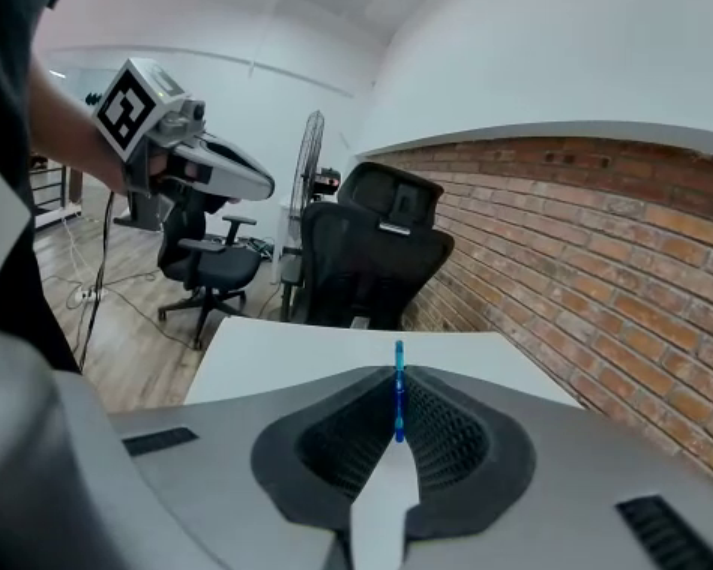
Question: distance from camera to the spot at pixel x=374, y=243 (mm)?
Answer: 703

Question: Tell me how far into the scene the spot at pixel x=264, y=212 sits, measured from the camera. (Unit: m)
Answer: 2.51

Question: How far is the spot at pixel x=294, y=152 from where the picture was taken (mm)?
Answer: 2309

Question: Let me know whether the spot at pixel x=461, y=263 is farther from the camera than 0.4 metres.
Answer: yes

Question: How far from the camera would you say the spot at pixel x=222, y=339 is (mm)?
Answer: 424

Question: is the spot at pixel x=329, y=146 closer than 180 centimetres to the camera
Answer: no

